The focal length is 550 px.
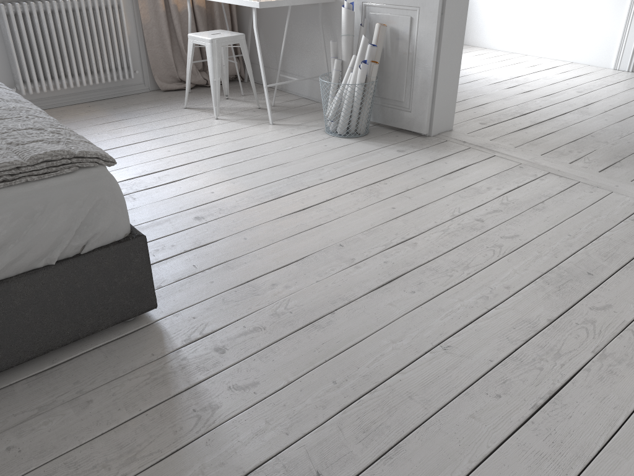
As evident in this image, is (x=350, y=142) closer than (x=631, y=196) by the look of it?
No

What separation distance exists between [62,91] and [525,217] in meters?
3.45

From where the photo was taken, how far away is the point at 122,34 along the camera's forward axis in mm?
4190

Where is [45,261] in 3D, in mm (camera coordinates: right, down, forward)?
(-760, 72, 1537)

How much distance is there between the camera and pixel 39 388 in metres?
1.57

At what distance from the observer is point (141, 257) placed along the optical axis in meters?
1.73

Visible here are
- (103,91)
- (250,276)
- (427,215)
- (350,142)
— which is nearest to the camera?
(250,276)

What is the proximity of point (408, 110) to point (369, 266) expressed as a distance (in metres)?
1.72

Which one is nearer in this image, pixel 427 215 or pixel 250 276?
pixel 250 276

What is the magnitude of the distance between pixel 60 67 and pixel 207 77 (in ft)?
3.79

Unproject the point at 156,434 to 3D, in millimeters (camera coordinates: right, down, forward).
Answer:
(-417, 514, 1426)

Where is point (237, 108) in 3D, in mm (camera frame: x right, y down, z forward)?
(-595, -951, 4107)

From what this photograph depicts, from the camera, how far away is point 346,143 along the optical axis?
3433 mm

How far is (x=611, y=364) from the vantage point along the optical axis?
1670 millimetres

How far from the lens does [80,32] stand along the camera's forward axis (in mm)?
3947

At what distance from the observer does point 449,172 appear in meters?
3.02

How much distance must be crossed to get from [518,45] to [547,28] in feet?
1.20

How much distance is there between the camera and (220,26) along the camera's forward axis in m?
4.54

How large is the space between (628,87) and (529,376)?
162 inches

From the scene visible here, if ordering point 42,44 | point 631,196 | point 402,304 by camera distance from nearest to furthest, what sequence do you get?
point 402,304 → point 631,196 → point 42,44

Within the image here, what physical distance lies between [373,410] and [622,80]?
15.6 ft

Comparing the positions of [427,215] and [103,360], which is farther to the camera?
[427,215]

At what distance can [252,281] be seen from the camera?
2.06 metres
